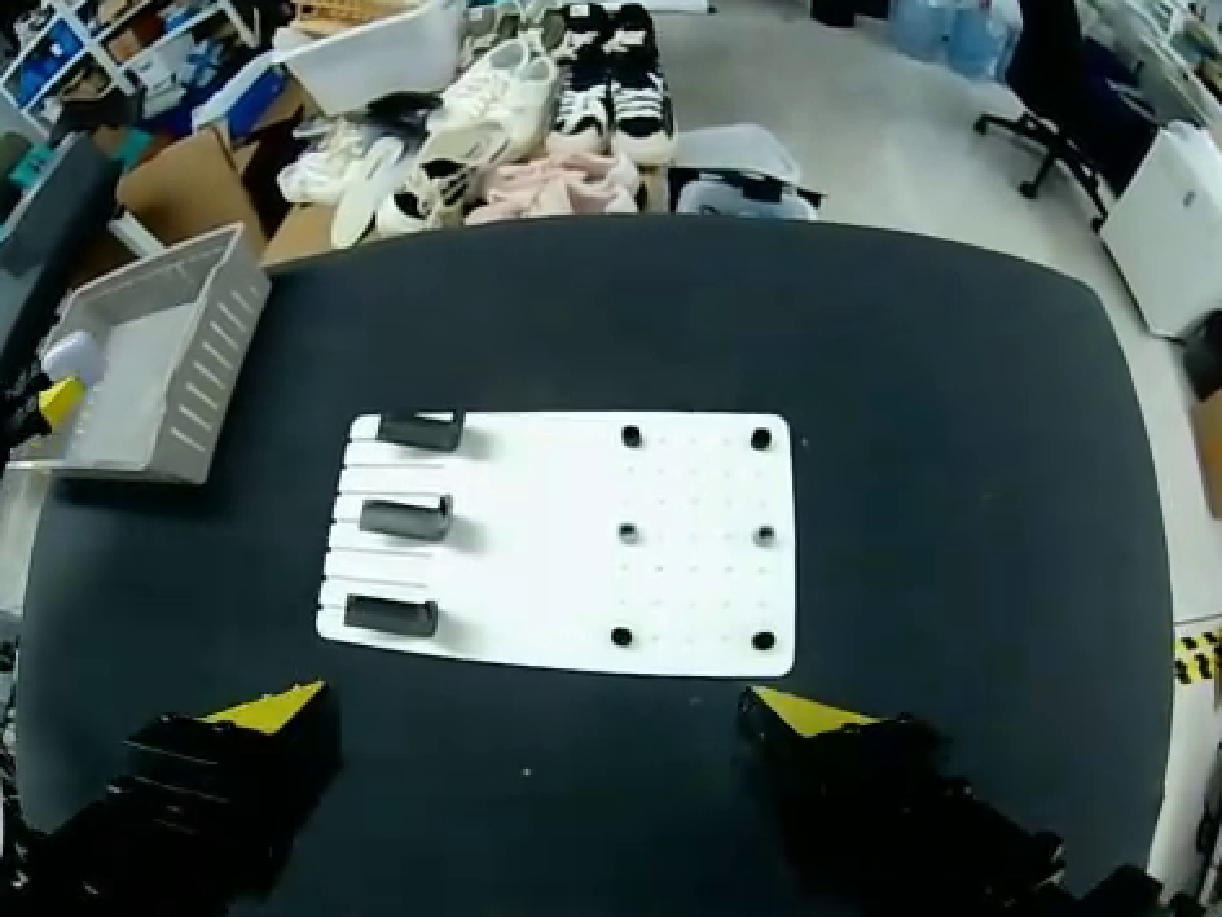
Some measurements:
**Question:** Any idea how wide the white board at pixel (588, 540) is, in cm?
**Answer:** Looks like 15.8 cm.

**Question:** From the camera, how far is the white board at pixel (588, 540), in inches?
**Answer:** The white board at pixel (588, 540) sits about 12.6 in away.

